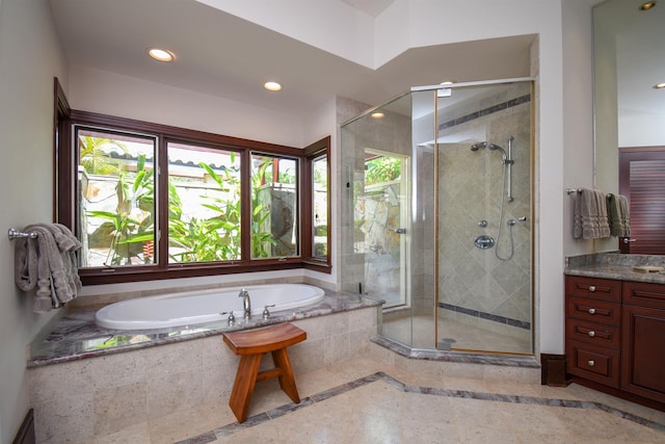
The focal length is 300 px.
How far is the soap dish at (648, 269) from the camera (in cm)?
210.4
